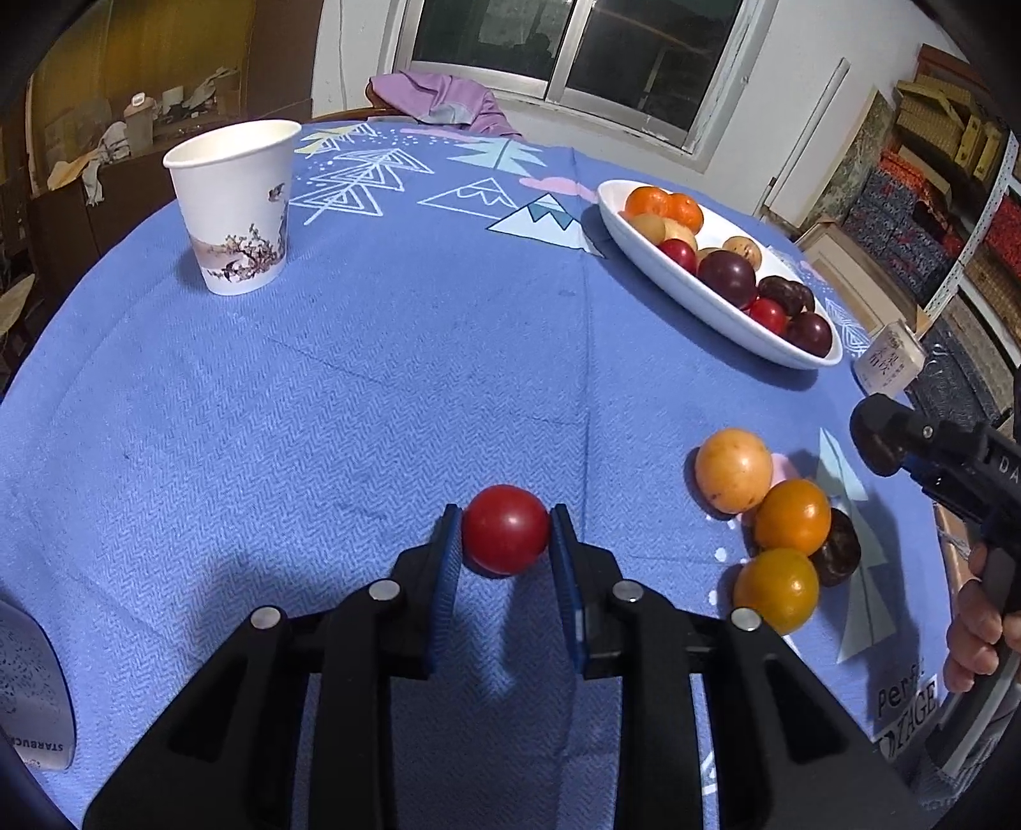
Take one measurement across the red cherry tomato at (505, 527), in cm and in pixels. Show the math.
Actual size ≈ 2.8 cm
Opposite edges: (505, 484), (505, 576)
Size in pixels = 576 − 484 = 92 px
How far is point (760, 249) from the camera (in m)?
0.34
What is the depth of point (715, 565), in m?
0.14
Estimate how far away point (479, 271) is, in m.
0.22
